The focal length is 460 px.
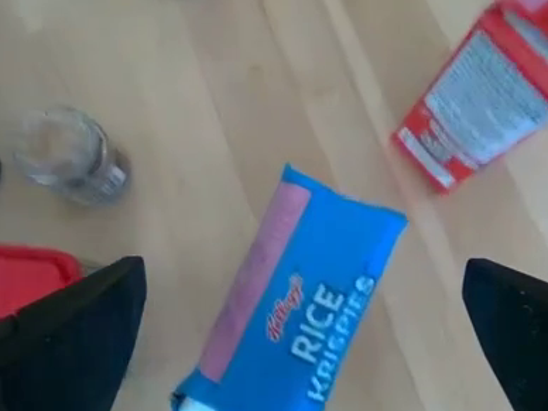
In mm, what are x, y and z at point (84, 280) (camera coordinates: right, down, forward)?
(-37, 15, 89)

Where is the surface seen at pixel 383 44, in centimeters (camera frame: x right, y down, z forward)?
(6.4, -9.5, 26.9)

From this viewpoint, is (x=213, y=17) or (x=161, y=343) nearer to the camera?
(x=161, y=343)

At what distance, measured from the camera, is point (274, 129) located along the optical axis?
0.851 ft

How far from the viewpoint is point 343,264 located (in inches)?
4.58

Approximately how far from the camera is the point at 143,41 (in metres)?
0.272

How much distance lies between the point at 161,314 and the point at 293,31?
0.582 feet

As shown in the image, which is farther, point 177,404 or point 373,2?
point 373,2

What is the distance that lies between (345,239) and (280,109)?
0.158 metres

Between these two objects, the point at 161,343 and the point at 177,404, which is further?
the point at 161,343

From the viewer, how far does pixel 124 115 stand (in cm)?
26.2

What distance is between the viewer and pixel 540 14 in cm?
13.7

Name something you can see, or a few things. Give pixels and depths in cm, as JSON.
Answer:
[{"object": "red carton", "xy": [537, 64], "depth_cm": 13.7}]

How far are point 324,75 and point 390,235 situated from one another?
169mm

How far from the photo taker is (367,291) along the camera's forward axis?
0.115 m

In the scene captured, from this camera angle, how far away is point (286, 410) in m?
0.110

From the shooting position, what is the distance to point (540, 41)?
136 mm

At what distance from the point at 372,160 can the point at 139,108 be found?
0.136m
